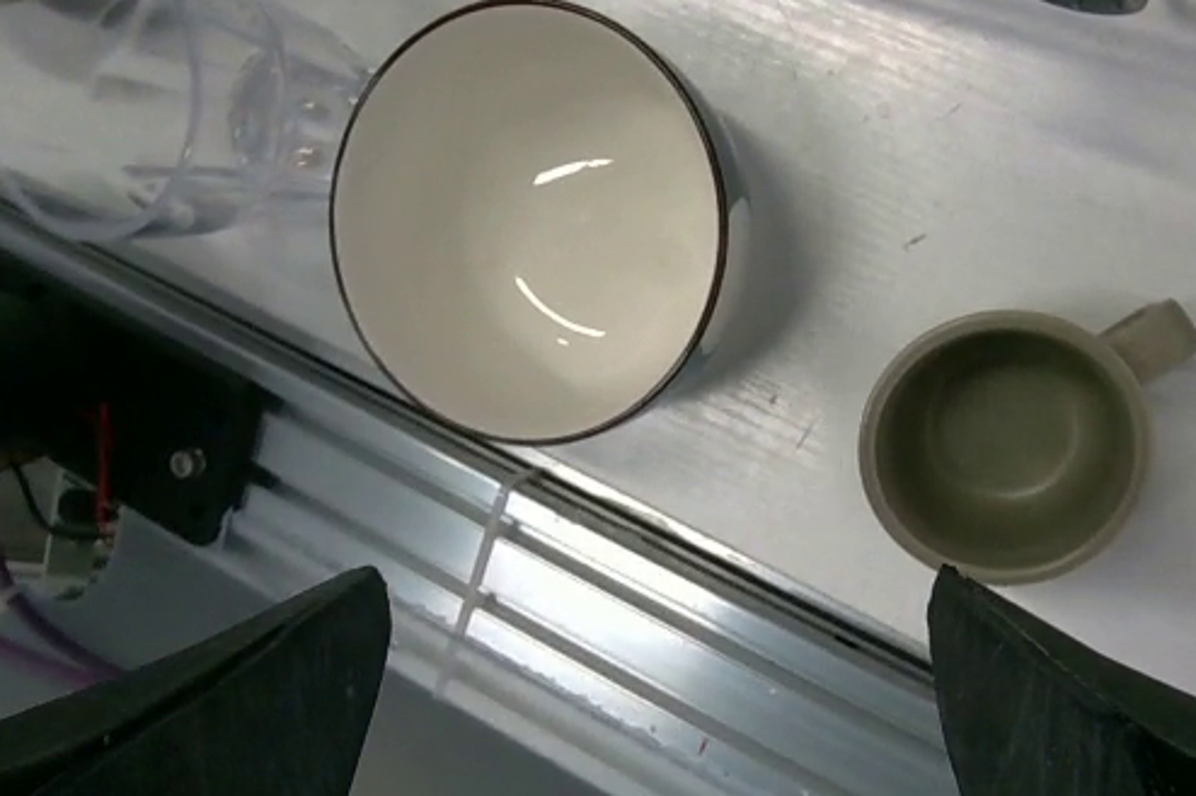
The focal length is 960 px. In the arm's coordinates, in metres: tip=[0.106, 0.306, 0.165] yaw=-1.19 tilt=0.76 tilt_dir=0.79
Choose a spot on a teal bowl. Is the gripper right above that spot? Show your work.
Teal bowl: at (536, 206)
Where the gripper would land: (854, 451)
Gap right in the picture ≈ -0.105 m
Gap up in the picture ≈ 0.075 m
Picture right, in the arm's axes = (cos(yaw), sin(yaw)) = (cos(-1.19), sin(-1.19)) = (0.372, -0.928)
Picture up, in the arm's axes = (-sin(yaw), cos(yaw)) = (0.928, 0.372)
Move = gap right × picture right + gap up × picture up = -0.105 × (0.372, -0.928) + 0.075 × (0.928, 0.372) = (0.031, 0.125) m
Target = tip + move = (0.106, 0.306) + (0.031, 0.125) = (0.137, 0.431) m
Distance to move = √(0.031² + 0.125²) = 0.129 m
Lined up (within 0.02 m)? 0.129 ≥ 0.02, so no
